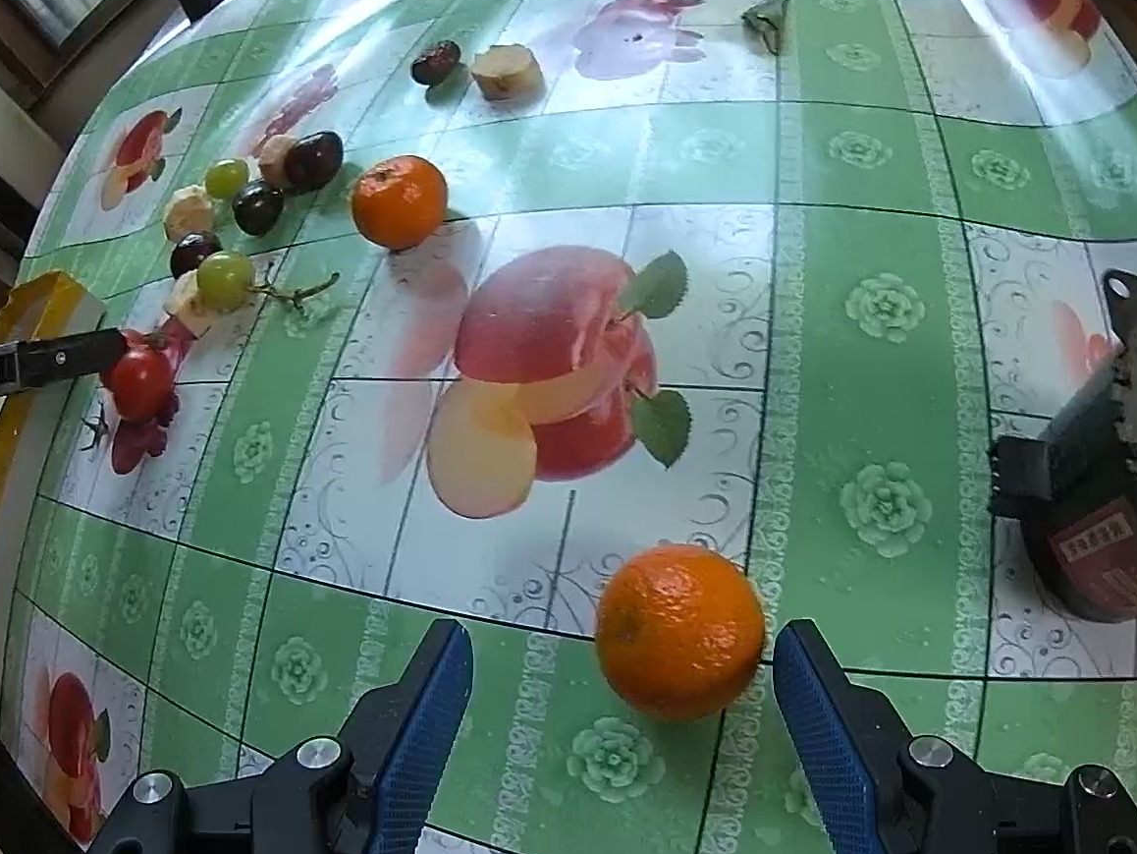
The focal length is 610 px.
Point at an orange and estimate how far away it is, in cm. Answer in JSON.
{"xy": [677, 630], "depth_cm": 10.7}
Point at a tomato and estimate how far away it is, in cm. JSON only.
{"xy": [137, 374], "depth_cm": 19.8}
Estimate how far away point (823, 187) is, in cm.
17.3
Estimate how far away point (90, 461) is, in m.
0.23
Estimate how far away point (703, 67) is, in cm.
20.8
